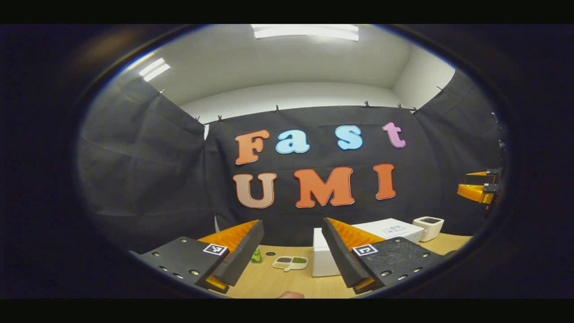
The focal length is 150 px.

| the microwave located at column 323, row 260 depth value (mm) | 404 |
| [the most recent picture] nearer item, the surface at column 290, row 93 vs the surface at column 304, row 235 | surface at column 304, row 235 |
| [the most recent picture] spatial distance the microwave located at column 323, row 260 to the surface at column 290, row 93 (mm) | 2096 |
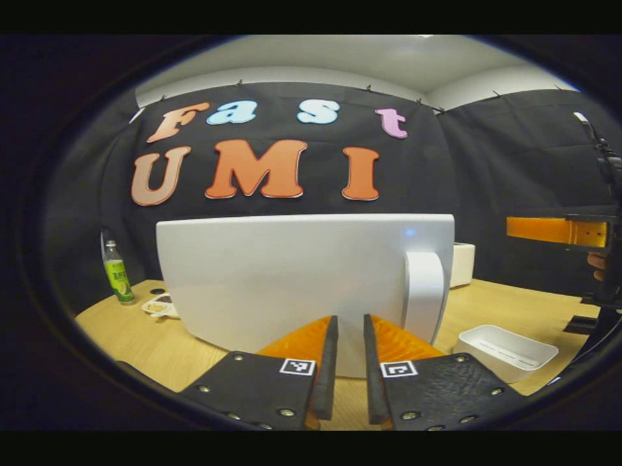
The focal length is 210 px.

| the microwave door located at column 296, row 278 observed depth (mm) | 156 |
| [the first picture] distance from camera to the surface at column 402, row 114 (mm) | 1039 |
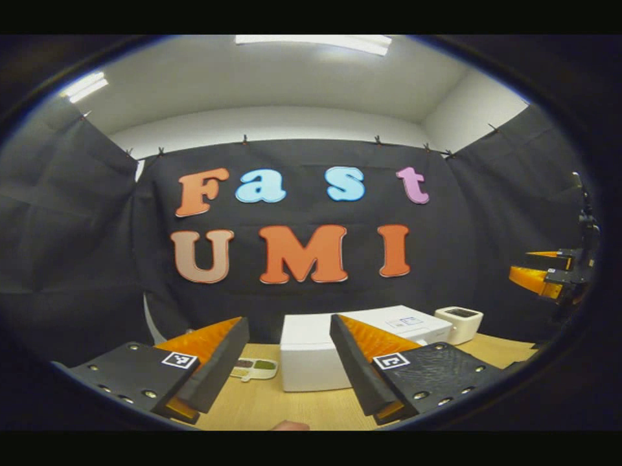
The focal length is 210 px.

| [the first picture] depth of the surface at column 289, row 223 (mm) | 928 |
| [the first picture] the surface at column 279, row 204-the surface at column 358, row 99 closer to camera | surface at column 279, row 204 |
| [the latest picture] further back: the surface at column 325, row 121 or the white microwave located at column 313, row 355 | surface at column 325, row 121 |
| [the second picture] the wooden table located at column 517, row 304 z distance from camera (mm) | 285 |
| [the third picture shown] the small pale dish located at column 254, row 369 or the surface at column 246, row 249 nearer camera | small pale dish located at column 254, row 369 |
